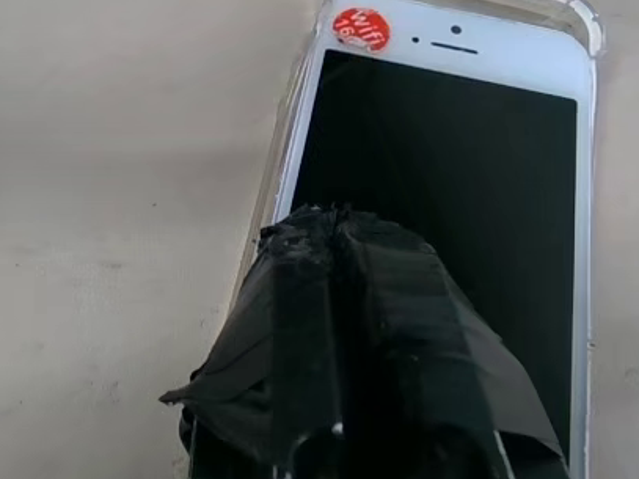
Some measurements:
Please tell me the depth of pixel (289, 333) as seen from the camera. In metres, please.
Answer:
Around 0.064 metres.
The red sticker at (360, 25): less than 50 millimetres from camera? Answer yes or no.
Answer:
No.
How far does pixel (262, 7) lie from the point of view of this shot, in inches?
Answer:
Around 4.9 inches.
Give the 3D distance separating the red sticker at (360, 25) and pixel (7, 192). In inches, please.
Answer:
Around 2.9 inches.
